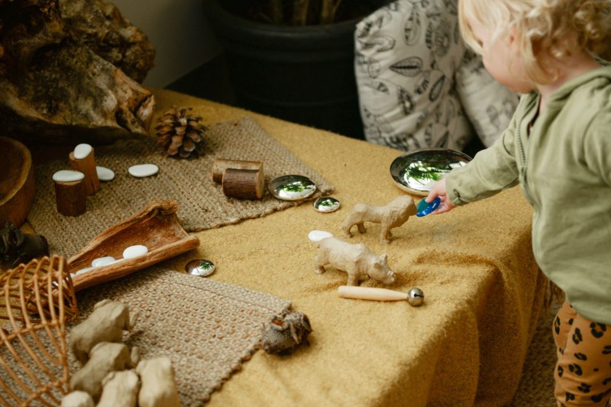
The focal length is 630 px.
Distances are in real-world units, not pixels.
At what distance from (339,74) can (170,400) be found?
1263mm

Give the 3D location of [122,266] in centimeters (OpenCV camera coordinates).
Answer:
(-31, 11, 107)

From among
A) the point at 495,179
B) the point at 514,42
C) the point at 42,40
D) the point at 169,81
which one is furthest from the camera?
the point at 169,81

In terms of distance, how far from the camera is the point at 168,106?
1.70 metres

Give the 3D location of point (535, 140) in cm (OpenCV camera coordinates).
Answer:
(31, -9, 86)

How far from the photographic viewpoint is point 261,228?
1.25 m

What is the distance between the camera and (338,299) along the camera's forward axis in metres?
1.05

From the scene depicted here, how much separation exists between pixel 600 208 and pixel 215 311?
1.94 ft

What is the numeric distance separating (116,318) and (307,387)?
0.29m

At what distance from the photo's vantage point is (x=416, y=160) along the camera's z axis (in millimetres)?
1396

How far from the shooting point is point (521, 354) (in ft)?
3.89

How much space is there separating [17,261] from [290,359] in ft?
1.78

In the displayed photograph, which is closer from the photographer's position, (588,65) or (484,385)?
(588,65)

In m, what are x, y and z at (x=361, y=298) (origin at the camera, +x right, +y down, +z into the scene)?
(0.09, 0.16, 1.04)

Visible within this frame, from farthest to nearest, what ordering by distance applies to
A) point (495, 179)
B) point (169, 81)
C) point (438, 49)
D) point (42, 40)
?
point (169, 81) → point (438, 49) → point (42, 40) → point (495, 179)

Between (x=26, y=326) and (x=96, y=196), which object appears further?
(x=96, y=196)

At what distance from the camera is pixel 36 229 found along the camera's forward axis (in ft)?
4.09

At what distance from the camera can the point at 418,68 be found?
172cm

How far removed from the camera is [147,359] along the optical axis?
93cm

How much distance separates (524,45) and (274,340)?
1.73ft

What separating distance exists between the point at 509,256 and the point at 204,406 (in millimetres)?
598

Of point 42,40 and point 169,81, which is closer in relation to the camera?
point 42,40

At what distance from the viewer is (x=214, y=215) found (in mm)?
1278
